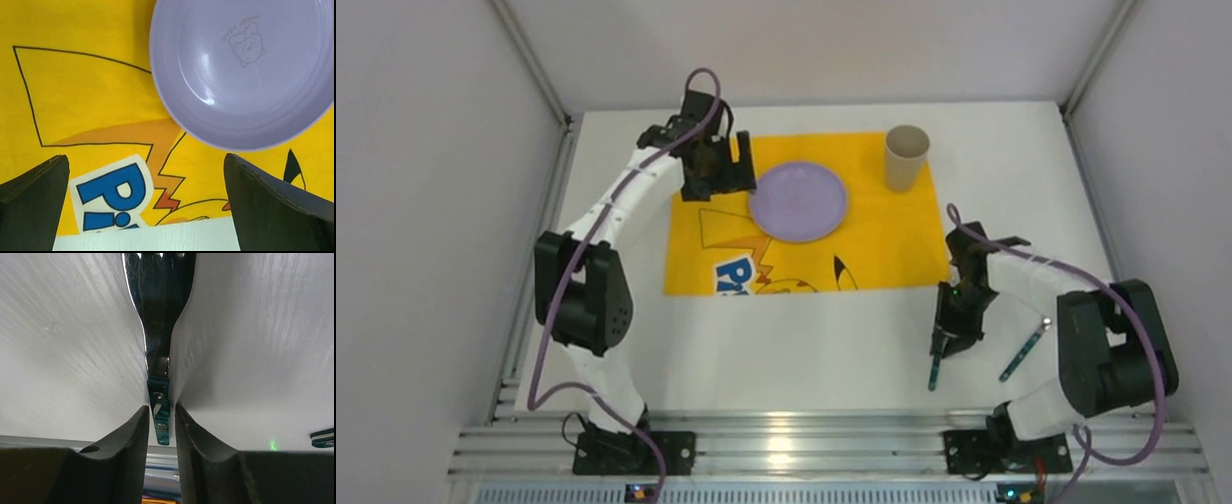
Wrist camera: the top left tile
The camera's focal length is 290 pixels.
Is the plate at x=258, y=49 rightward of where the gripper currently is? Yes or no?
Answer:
Yes.
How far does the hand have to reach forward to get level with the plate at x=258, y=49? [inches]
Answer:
5.7 in along the approach axis.
